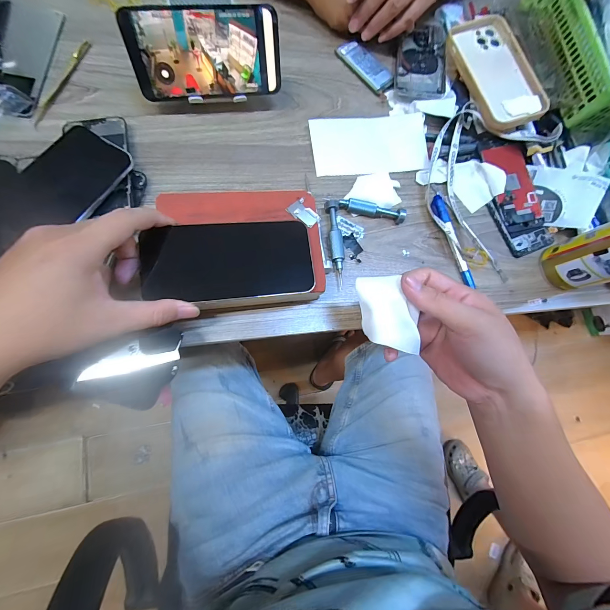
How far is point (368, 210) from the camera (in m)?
0.340
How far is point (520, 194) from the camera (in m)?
0.380
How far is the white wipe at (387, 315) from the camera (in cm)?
25.5
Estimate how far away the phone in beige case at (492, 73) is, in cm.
38.5
